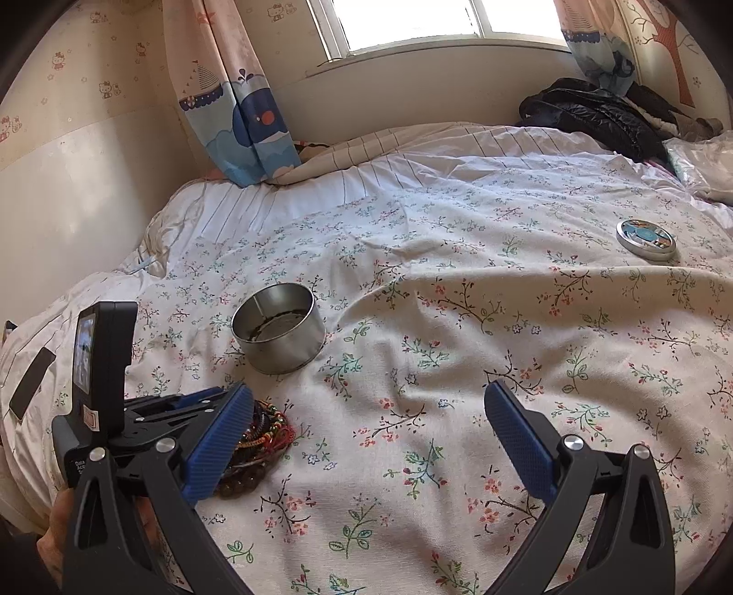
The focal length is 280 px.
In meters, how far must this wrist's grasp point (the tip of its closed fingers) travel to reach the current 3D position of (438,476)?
0.080

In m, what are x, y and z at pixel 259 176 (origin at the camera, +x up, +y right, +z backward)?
(0.486, -0.406, -0.915)

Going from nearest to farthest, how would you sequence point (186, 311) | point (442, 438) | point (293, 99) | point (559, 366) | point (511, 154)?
point (442, 438) < point (559, 366) < point (186, 311) < point (511, 154) < point (293, 99)

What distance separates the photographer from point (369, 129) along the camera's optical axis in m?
0.963

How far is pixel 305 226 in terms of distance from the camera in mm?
575

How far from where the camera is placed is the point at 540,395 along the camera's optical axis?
0.619 ft

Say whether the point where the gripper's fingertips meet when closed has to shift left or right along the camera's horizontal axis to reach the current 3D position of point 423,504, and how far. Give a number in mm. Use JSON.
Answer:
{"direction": "right", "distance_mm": 31}

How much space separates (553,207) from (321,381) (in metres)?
0.418

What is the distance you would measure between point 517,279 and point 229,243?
0.682 metres

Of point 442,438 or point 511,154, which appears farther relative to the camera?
point 511,154

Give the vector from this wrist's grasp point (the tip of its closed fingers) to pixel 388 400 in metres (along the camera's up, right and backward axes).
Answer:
(-0.041, 0.015, -0.097)

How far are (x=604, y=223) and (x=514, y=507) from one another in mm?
412

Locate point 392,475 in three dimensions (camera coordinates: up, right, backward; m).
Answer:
(-0.109, 0.015, -0.159)

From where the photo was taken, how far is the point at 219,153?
82.2cm

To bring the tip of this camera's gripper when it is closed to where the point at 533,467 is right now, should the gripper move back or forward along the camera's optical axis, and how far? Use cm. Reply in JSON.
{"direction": "back", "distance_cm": 6.5}

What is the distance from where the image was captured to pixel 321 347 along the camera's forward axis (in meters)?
0.304

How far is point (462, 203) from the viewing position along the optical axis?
445 millimetres

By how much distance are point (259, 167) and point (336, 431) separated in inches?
39.75

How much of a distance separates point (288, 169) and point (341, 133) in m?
0.275

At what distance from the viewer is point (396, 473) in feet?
0.520

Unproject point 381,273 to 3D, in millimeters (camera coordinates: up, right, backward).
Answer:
(41, 16, -339)

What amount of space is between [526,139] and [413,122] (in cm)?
49.8

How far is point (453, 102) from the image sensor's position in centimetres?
86.6

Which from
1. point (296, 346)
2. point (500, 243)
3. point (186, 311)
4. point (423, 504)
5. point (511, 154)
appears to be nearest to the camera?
point (423, 504)

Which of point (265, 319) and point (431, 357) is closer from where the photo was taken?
point (431, 357)

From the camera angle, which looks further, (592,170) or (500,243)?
(592,170)

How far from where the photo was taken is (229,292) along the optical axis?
1.408 ft
